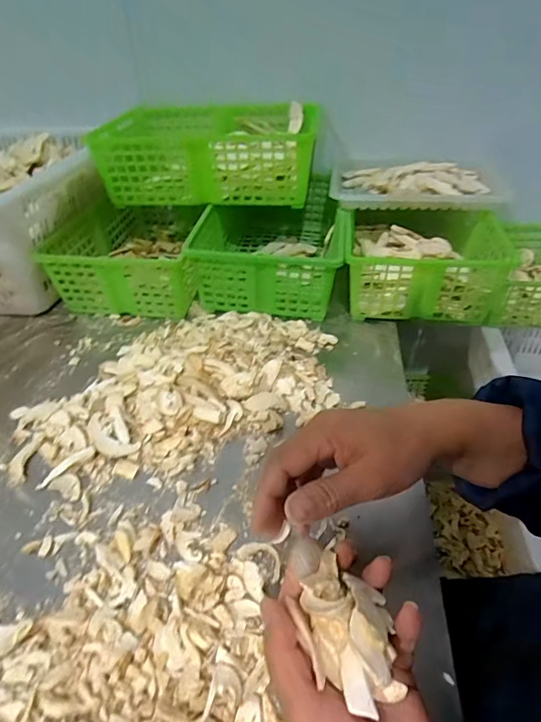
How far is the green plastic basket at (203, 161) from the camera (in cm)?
70.7
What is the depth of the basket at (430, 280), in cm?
63.7
